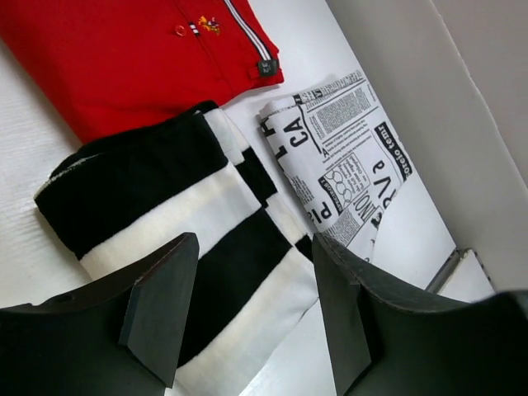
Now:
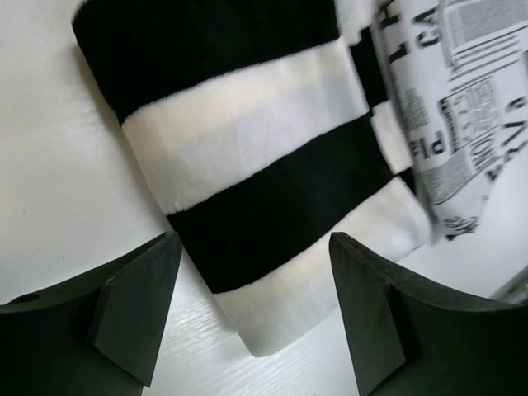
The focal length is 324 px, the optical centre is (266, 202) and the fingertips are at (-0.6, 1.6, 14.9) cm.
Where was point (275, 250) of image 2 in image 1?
[210, 325]
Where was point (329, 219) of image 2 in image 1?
[247, 291]
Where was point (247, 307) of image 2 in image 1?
[198, 374]
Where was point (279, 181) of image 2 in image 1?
[203, 273]
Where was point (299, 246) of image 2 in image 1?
[228, 317]
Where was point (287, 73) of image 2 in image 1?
[195, 196]
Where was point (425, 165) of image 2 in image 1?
[321, 227]
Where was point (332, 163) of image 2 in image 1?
[242, 249]
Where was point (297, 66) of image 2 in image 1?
[201, 189]
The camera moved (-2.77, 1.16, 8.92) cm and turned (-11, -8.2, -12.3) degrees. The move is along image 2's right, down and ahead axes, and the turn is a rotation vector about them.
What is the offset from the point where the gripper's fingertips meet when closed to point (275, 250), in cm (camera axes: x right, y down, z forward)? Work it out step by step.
Same point in image 1: (210, 325)
Lens distortion: small
With the camera's turn undone = (210, 325) rotated by (11, 8.2, 12.3) degrees = (241, 248)
Shift in x = 241 - 275 = -34 px
Pixels from centre = 241 - 266 = -25 px
Depth = (focal length * move right - pixels from centre * move ahead) / shift = (324 * (-2.77) - (-25) * 8.92) / (-34) = (-897.48 - (-223)) / (-34) = -674.48 / (-34) = 19.8 cm
Right of the camera = (x - centre x) * depth / focal length = (275 - 266) * 19.8 / 324 = 0.6 cm
Down from the camera = (y - centre y) * depth / focal length = (250 - 202) * 19.8 / 324 = 2.9 cm
From the fingertips = (right, down, depth) - fingertips = (0.6, 2.9, 19.8) - (-0.6, 1.6, 14.9) = (1.2, 1.3, 4.9) cm
Between the fingers? no
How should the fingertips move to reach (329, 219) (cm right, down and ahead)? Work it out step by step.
Same point in image 1: (247, 291)
Lens distortion: small
With the camera's turn undone = (247, 291) rotated by (11, 8.2, 12.3) degrees = (282, 226)
Shift in x = 282 - 329 = -47 px
Pixels from centre = 282 - 266 = 16 px
Depth = (focal length * move right - pixels from centre * move ahead) / shift = (324 * (-2.77) - 16 * 8.92) / (-47) = (-897.48 - 142.72) / (-47) = -1040.2 / (-47) = 22.1 cm
Right of the camera = (x - centre x) * depth / focal length = (329 - 266) * 22.1 / 324 = 4.3 cm
Down from the camera = (y - centre y) * depth / focal length = (219 - 202) * 22.1 / 324 = 1.2 cm
From the fingertips = (right, down, depth) - fingertips = (4.3, 1.2, 22.1) - (-0.6, 1.6, 14.9) = (4.9, -0.4, 7.2) cm
Between the fingers? no
